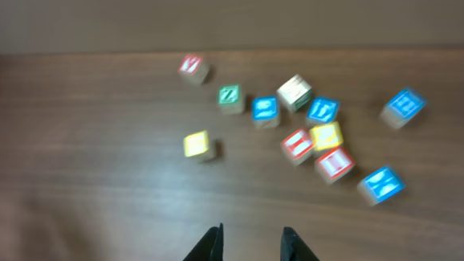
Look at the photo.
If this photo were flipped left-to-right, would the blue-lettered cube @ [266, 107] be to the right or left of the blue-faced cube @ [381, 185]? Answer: right
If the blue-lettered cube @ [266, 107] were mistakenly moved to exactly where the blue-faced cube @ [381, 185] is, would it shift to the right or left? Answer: right
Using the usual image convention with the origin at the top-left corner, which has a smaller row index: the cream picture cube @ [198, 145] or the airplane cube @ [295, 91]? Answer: the airplane cube
